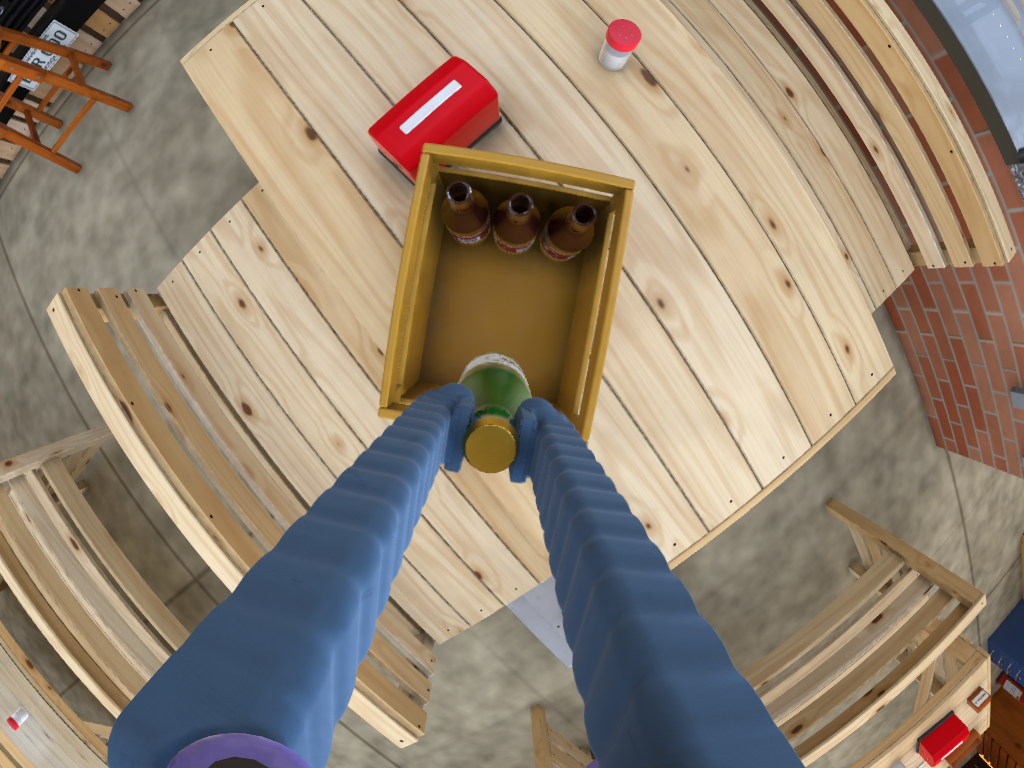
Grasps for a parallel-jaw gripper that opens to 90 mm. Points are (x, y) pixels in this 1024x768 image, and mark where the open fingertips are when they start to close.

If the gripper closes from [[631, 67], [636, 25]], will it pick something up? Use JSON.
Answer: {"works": true}

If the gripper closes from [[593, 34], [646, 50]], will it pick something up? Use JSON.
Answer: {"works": true}

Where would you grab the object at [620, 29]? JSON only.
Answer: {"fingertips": [[599, 33], [641, 52]]}

